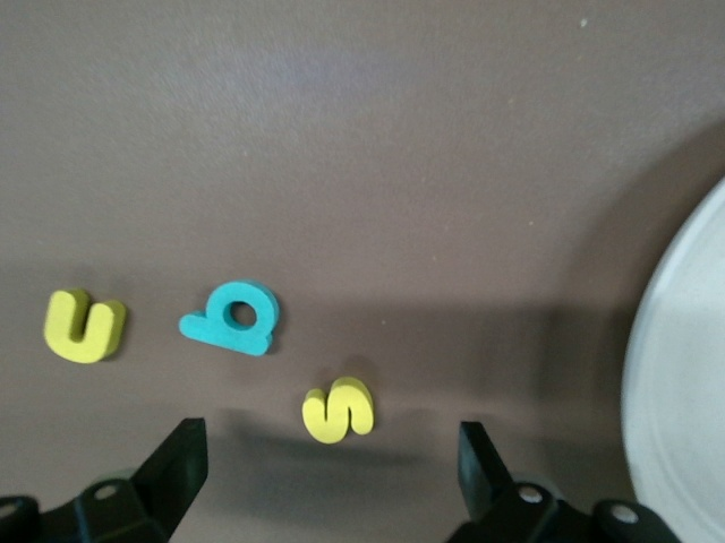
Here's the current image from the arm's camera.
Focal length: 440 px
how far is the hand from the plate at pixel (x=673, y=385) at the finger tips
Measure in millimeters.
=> 121
